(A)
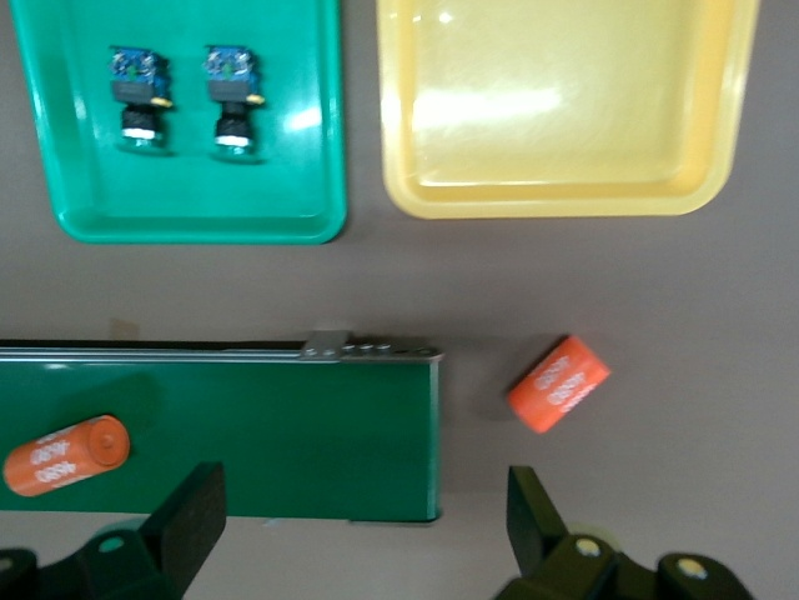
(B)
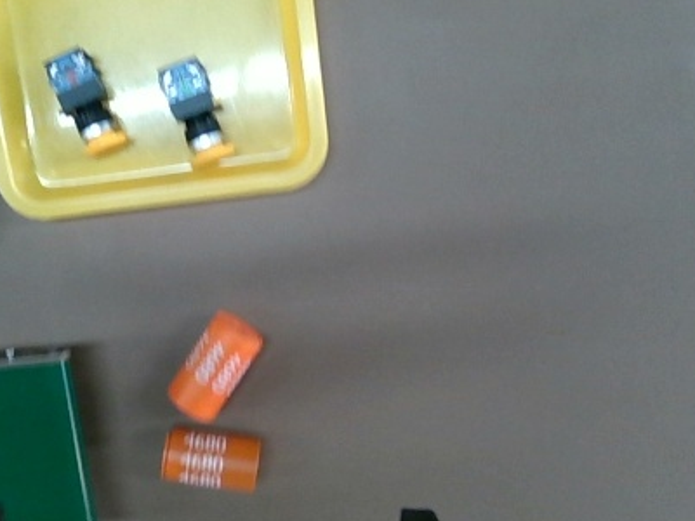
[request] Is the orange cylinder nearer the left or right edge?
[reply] left
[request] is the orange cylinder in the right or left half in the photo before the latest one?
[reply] left
